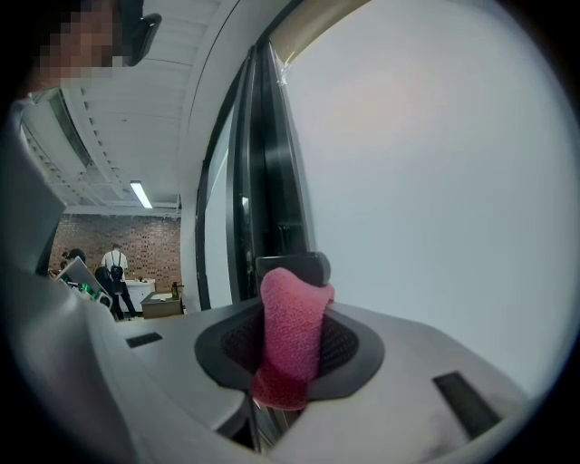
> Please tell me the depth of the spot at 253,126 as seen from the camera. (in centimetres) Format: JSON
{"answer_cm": 23.1}
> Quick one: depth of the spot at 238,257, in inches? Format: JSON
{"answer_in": 8.0}
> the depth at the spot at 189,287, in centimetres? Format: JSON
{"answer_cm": 173.0}
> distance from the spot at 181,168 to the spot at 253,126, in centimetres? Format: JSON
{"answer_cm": 207.3}
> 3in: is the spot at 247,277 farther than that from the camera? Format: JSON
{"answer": true}
